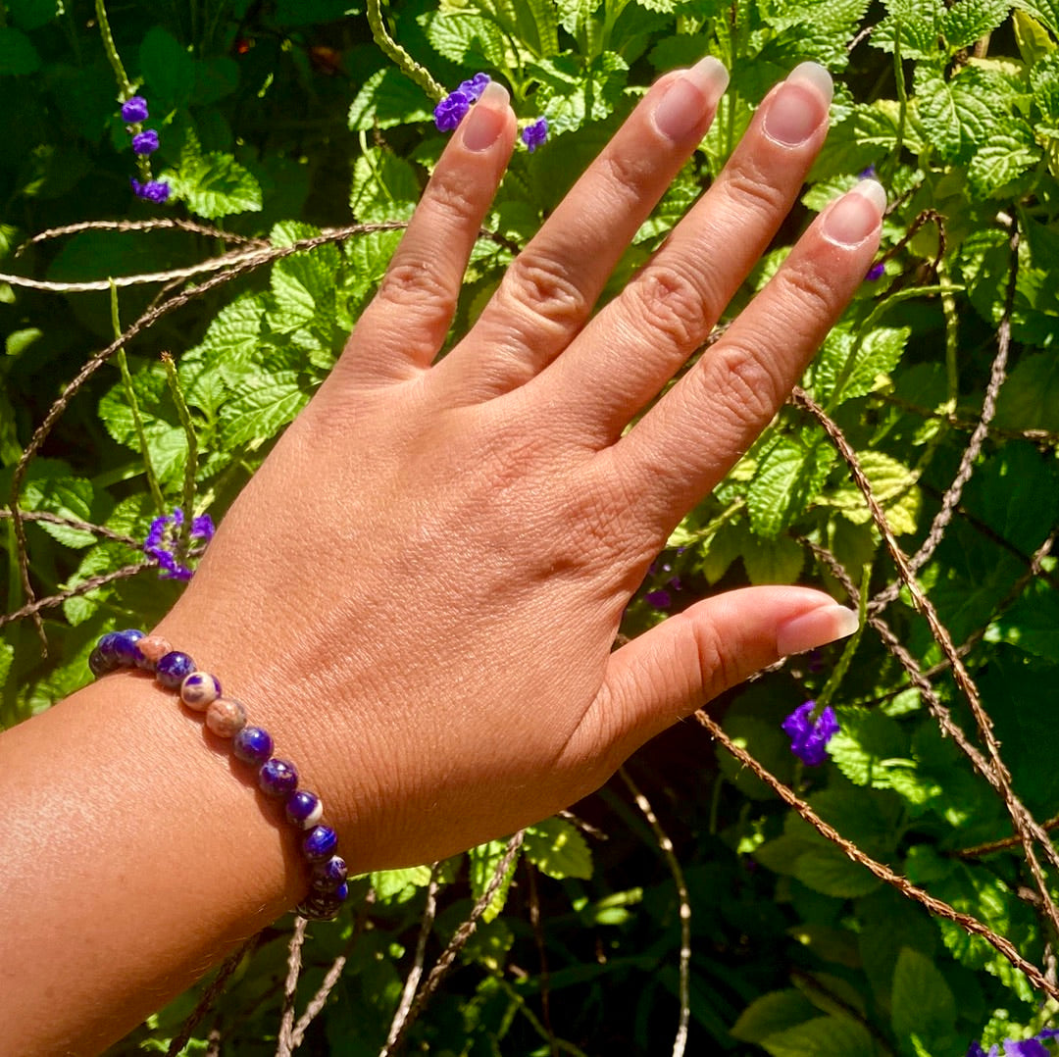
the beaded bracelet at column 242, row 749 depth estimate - 26.5 centimeters
